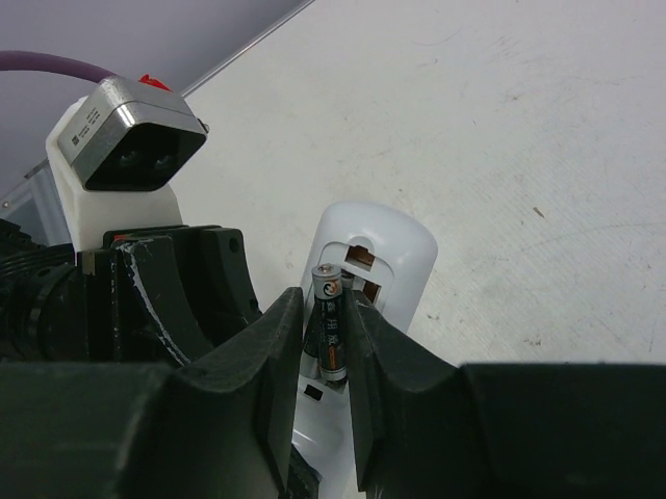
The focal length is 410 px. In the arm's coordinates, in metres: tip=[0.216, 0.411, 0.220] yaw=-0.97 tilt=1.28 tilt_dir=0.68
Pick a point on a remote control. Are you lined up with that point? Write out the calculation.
Remote control: at (380, 250)
Going straight down, the gripper lands at: (322, 299)
Error right in the image ≈ 0.024 m
Error up in the image ≈ 0.012 m
Image right, in the arm's axes = (cos(yaw), sin(yaw)) = (cos(-0.97), sin(-0.97)) = (0.565, -0.825)
Image up, in the arm's axes = (-sin(yaw), cos(yaw)) = (0.825, 0.565)
Move = error right * image right + error up * image up = 0.024 * (0.565, -0.825) + 0.012 * (0.825, 0.565) = (0.023, -0.013) m
New position = tip + move = (0.216, 0.411) + (0.023, -0.013) = (0.239, 0.398) m
Distance to move = sqrt(0.023^2 + (-0.013)^2) = 0.026 m
Lined up (within 0.02 m)? 0.026 >= 0.02, so no
